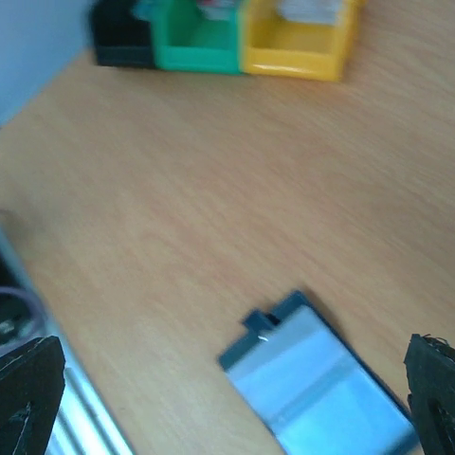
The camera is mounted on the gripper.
Q: Starting from the centre of the picture, which direction leads toward the edge-on card holder seen at 304,383, right or left?
A: Right
Q: Which thirds line would the yellow bin seen at 306,59 have to cross the centre of the frame to reach: left or right?
A: Left
